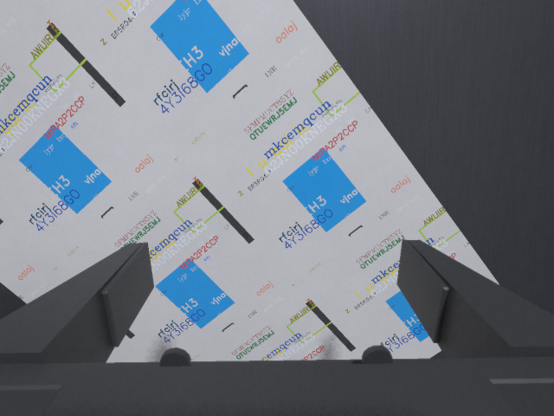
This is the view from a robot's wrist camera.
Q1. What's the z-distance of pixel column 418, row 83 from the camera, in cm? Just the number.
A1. 16.3

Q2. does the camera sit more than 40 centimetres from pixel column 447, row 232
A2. no

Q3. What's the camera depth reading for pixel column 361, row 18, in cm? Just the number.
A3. 15.5

